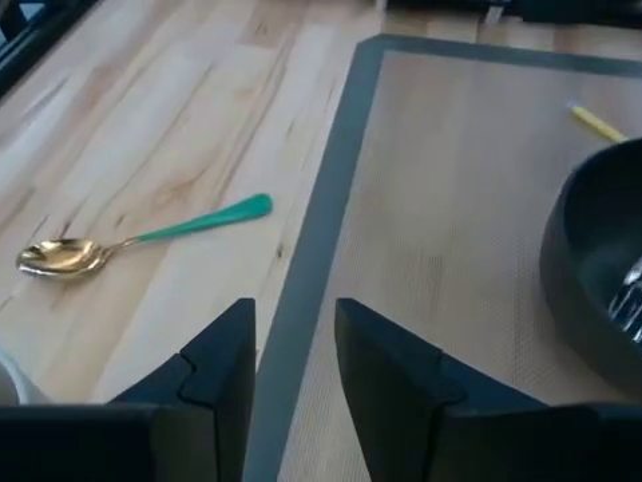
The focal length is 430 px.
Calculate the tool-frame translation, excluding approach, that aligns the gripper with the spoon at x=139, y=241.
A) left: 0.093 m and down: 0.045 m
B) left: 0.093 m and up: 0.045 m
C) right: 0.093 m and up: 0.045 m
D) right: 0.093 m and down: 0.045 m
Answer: A
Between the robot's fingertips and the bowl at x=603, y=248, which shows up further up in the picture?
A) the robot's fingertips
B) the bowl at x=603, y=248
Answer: B
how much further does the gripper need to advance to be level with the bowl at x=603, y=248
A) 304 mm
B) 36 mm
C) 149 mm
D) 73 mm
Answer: C
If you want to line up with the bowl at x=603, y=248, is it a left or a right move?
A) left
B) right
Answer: B
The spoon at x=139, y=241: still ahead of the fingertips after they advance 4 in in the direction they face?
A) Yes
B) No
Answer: A
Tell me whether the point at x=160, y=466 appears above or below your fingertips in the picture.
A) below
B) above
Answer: A
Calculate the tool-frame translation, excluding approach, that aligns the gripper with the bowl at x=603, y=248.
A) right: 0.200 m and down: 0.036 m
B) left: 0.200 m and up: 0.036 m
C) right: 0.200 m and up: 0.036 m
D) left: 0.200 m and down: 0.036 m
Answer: A
